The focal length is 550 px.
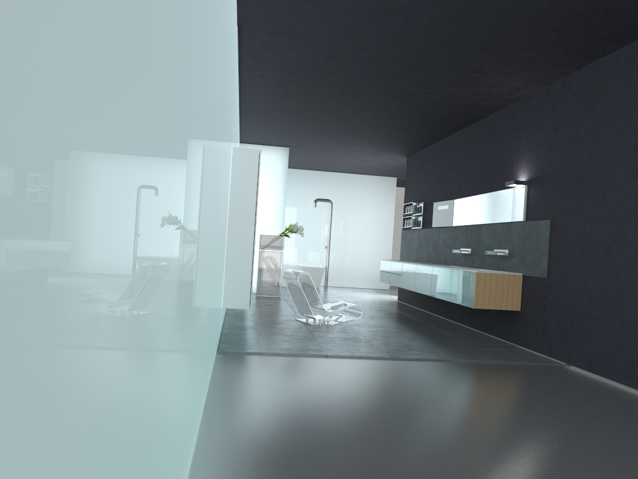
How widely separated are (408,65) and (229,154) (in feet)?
9.06

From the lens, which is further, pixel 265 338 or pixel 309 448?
pixel 265 338

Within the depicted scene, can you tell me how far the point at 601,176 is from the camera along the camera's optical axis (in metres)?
6.56

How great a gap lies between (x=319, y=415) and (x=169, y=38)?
3453 mm

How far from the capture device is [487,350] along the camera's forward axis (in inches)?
303

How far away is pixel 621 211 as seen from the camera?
618 centimetres

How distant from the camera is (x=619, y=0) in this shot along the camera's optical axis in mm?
5217

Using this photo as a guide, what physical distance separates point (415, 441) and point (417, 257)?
950 centimetres

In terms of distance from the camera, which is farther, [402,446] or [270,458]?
[402,446]

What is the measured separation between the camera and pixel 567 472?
11.3ft

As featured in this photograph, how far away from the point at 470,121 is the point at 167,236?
957 centimetres

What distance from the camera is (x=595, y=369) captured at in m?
6.45

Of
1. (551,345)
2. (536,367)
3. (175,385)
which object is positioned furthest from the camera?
(551,345)

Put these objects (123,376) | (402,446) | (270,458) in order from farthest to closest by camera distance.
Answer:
(402,446), (270,458), (123,376)

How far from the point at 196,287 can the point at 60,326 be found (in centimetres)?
210

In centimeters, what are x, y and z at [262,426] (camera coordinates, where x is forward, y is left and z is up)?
(392, 40, -124)

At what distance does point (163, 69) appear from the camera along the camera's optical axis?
1.29 m

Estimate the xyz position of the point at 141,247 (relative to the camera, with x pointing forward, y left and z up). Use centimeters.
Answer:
(114, 37, 1)

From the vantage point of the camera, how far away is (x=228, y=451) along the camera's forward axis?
3.42 m

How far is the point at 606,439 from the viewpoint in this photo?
4.14 meters

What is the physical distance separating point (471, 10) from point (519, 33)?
33.0 inches

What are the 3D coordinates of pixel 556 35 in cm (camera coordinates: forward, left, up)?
(613, -263, 239)

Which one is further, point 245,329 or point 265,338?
point 245,329
